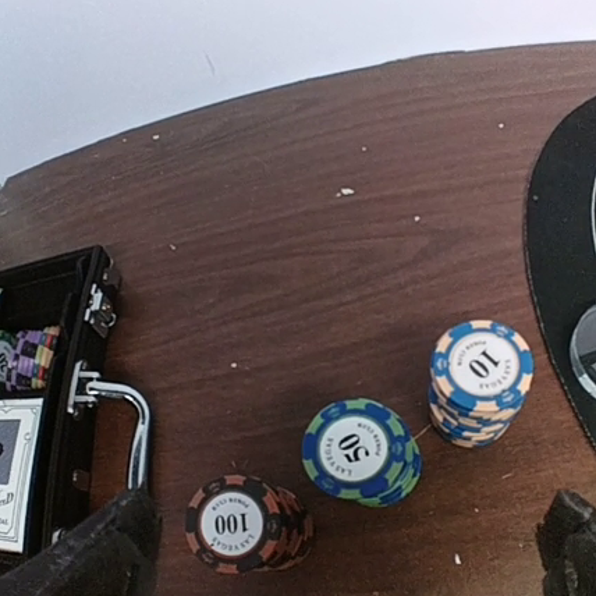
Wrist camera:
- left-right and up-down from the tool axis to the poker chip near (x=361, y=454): 0.5 cm right, then 4.2 cm down
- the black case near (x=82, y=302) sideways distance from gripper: 15.9 cm left
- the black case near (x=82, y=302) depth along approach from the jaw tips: 15.8 cm
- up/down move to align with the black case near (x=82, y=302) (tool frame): 2.8 cm down
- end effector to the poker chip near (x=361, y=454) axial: 6.4 cm
